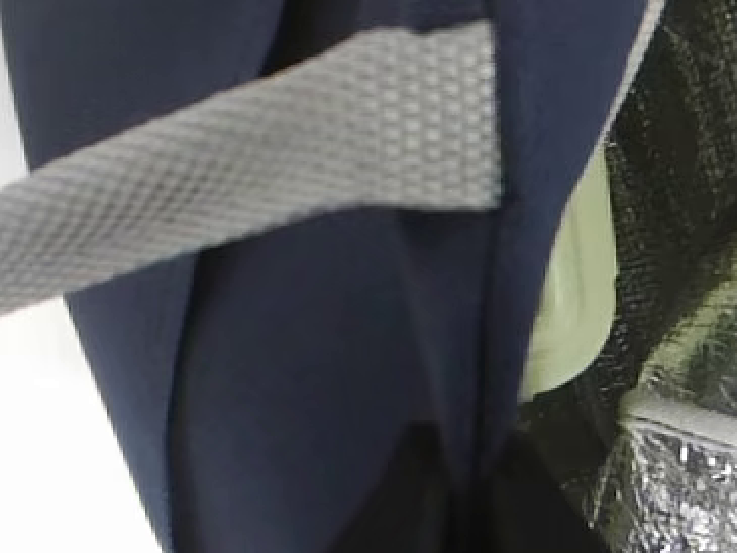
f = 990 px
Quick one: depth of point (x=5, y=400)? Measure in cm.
26.6 cm.
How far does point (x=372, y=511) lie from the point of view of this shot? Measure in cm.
9.4 cm.
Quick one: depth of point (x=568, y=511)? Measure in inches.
3.7 in.
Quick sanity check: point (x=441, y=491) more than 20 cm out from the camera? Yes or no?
No.
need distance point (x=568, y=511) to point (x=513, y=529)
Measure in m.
0.007 m.
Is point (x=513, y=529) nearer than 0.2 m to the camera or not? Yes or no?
Yes.
